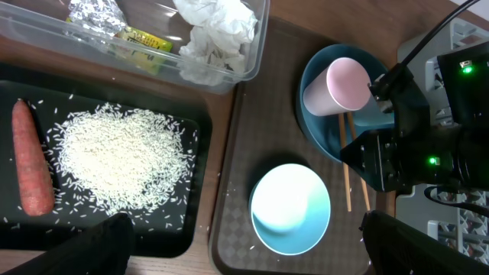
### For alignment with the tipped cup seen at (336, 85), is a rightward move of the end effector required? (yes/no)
Yes

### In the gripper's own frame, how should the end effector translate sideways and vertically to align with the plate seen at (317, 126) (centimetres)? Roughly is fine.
12 centimetres to the right; 9 centimetres down

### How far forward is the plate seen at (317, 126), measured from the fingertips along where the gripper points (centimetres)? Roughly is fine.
31 centimetres

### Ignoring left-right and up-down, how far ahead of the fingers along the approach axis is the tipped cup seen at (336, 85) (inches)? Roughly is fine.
10 inches

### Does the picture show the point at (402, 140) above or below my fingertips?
Above

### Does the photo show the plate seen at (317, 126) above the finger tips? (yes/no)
Yes

